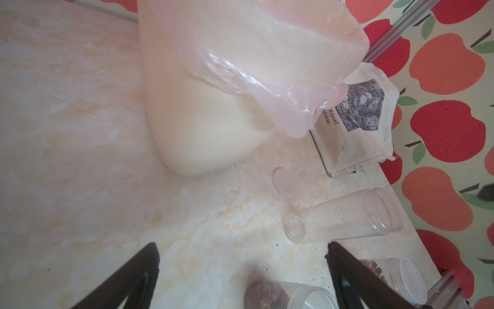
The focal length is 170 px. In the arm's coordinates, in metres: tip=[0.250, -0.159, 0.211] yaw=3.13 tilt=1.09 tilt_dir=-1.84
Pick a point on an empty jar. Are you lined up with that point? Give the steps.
Empty jar: pixel (344, 216)
Where the gripper would land if lowered straight down: (182, 260)
Gap right in the picture ≈ 0.190 m
Gap up in the picture ≈ 0.049 m
Picture right, in the arm's axes = (cos(yaw), sin(yaw)) = (cos(3.13), sin(3.13)) = (-1.000, 0.012)
Picture up, in the arm's axes = (-sin(yaw), cos(yaw)) = (-0.012, -1.000)
Move = gap right × picture right + gap up × picture up = 0.190 × (-1.000, 0.012) + 0.049 × (-0.012, -1.000) = (-0.191, -0.047) m
Goal = tip + move = (0.250, -0.159) + (-0.191, -0.047) = (0.059, -0.206) m
Distance to move = √((-0.191)² + (-0.047)²) = 0.197 m
Lined up (within 0.02 m)? 0.197 ≥ 0.02, so no
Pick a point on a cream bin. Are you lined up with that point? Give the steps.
Cream bin: pixel (203, 134)
Where the gripper would land if lowered straight down: (182, 260)
Gap right in the picture ≈ -0.022 m, ignoring height (the point only appears right of the landing spot because of the viewpoint)
Gap up in the picture ≈ 0.104 m
Picture right, in the arm's axes = (cos(yaw), sin(yaw)) = (cos(3.13), sin(3.13)) = (-1.000, 0.012)
Picture up, in the arm's axes = (-sin(yaw), cos(yaw)) = (-0.012, -1.000)
Move = gap right × picture right + gap up × picture up = -0.022 × (-1.000, 0.012) + 0.104 × (-0.012, -1.000) = (0.021, -0.104) m
Goal = tip + move = (0.250, -0.159) + (0.021, -0.104) = (0.271, -0.263) m
Distance to move = √(0.021² + (-0.104)²) = 0.106 m
Lined up (within 0.02 m)? 0.106 ≥ 0.02, so no
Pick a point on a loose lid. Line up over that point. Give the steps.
Loose lid: pixel (282, 181)
Where the gripper would land if lowered straight down: (182, 260)
Gap right in the picture ≈ 0.196 m
Gap up in the picture ≈ 0.149 m
Picture right, in the arm's axes = (cos(yaw), sin(yaw)) = (cos(3.13), sin(3.13)) = (-1.000, 0.012)
Picture up, in the arm's axes = (-sin(yaw), cos(yaw)) = (-0.012, -1.000)
Move = gap right × picture right + gap up × picture up = 0.196 × (-1.000, 0.012) + 0.149 × (-0.012, -1.000) = (-0.198, -0.147) m
Goal = tip + move = (0.250, -0.159) + (-0.198, -0.147) = (0.052, -0.306) m
Distance to move = √((-0.198)² + (-0.147)²) = 0.247 m
Lined up before the move (within 0.02 m)? 0.247 ≥ 0.02, so no
